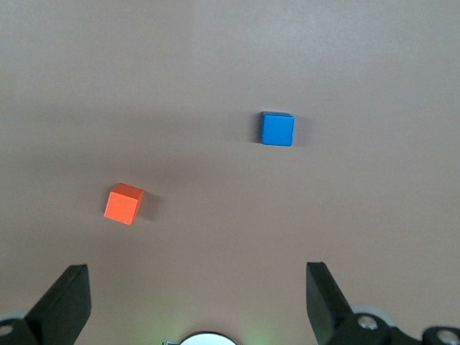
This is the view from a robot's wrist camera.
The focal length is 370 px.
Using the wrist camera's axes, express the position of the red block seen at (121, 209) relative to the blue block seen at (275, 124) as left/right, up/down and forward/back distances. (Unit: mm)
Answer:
left by 261mm, down by 145mm, forward by 34mm
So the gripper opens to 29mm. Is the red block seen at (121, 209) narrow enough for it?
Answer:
no
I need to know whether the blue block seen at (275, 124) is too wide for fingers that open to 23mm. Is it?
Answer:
yes
